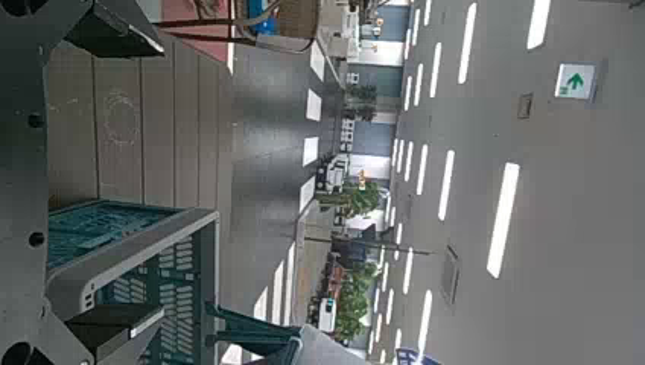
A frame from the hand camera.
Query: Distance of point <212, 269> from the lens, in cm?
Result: Close to 42.8 centimetres.
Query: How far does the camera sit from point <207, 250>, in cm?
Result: Around 42.3 centimetres.
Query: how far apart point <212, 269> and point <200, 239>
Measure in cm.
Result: Somewhere around 4.3 centimetres.
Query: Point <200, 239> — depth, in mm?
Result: Depth: 422 millimetres.
